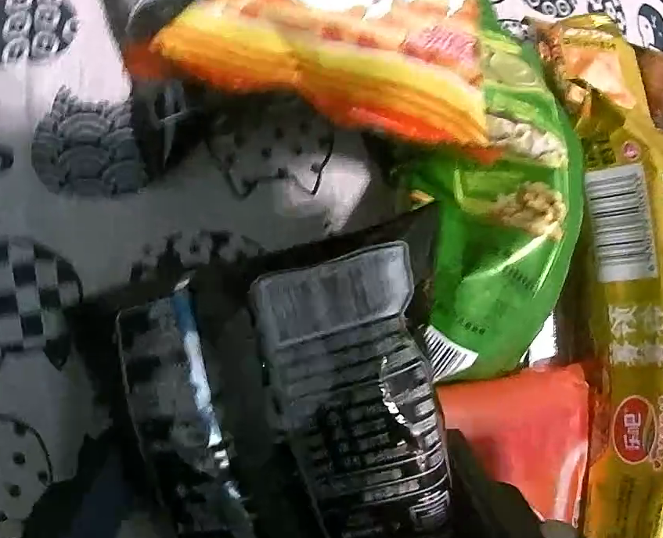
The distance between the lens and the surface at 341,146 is 15.7 centimetres.
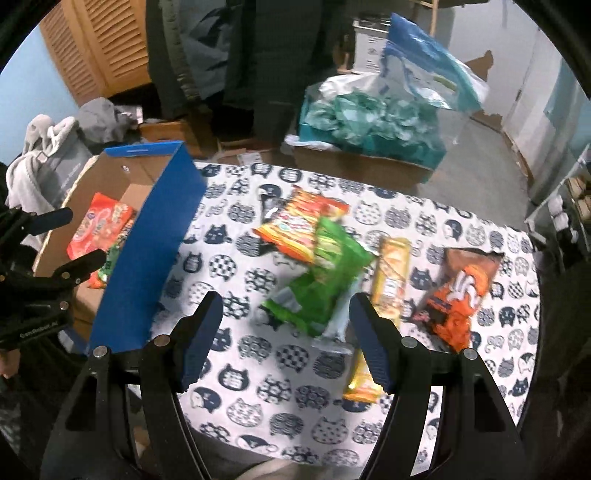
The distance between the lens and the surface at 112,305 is 19.5 centimetres.
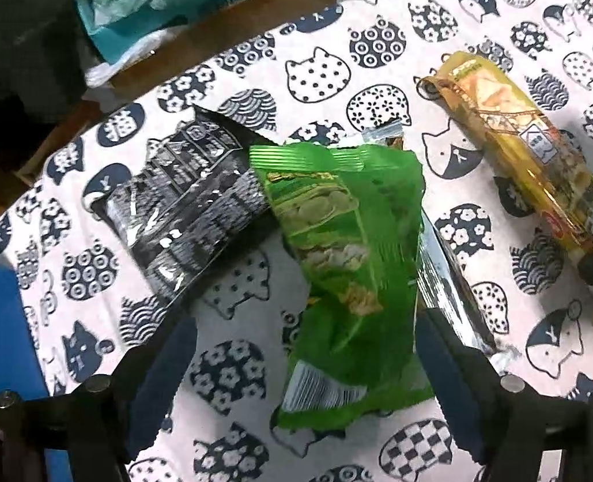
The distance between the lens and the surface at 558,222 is 15.3 centimetres.
